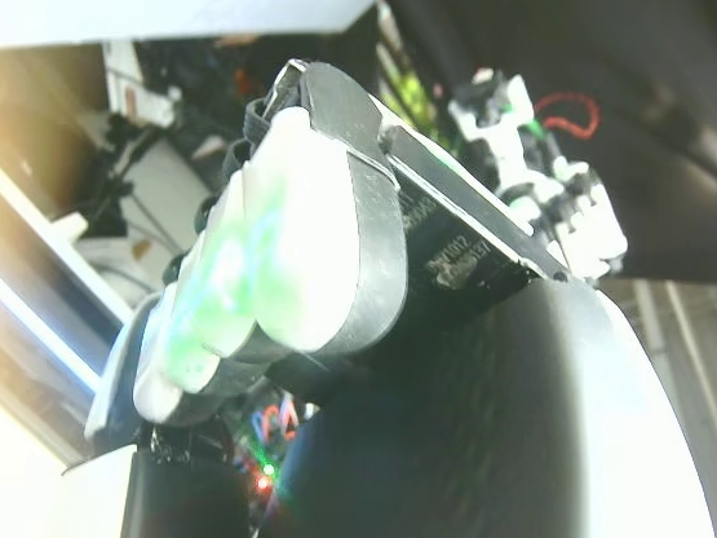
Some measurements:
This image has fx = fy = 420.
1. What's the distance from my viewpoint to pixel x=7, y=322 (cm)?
Depth: 39.5 centimetres.
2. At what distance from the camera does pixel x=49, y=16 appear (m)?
The depth is 0.256 metres.
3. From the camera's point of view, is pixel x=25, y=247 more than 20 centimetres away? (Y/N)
Y.
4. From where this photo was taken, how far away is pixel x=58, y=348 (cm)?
About 41.6 centimetres from the camera.
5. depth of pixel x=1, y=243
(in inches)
16.7 inches, roughly.
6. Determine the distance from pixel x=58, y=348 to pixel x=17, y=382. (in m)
Roughly 0.043 metres.
